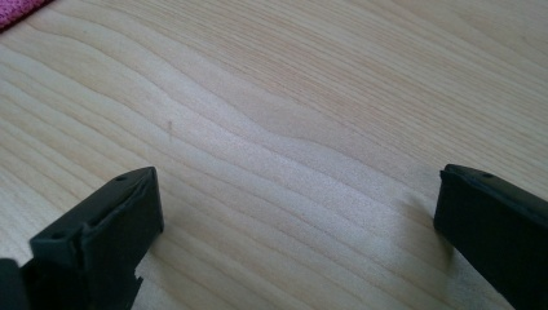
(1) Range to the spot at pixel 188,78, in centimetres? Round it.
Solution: Around 13cm.
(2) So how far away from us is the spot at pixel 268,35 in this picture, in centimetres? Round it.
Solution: I'd say 14cm.
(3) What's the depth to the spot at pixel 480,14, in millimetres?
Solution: Approximately 145mm.
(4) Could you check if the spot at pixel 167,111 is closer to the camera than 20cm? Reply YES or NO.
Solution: YES
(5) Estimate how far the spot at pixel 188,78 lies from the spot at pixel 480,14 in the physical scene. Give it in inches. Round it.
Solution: They're about 6in apart.
